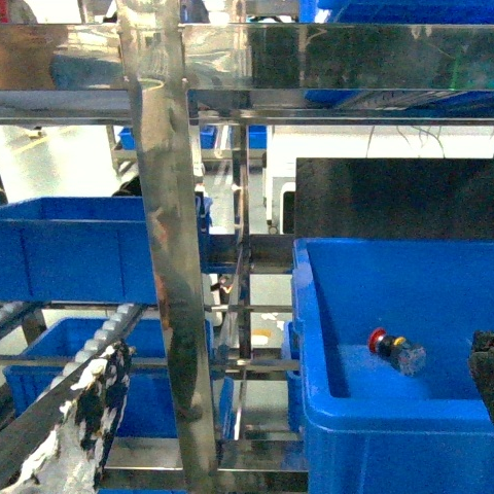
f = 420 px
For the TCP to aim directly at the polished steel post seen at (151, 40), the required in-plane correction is 7 cm to the left and 6 cm up.
